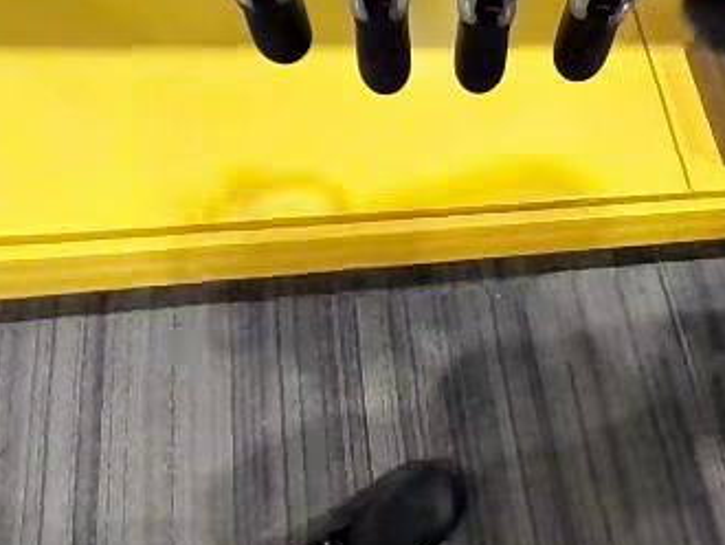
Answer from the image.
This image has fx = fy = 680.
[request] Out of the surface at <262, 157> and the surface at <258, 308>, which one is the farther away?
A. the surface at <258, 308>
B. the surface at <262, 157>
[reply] A.
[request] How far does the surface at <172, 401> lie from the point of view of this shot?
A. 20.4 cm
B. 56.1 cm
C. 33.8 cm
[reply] B.
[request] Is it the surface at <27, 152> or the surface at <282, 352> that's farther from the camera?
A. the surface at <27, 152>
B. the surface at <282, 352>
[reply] B.
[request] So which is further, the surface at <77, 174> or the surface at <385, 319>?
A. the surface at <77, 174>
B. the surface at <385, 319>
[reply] B.
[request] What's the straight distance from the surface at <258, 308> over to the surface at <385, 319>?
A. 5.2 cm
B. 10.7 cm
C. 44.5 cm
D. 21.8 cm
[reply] B.
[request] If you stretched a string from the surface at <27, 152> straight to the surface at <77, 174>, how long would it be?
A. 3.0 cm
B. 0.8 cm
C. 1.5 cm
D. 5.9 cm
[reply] A.
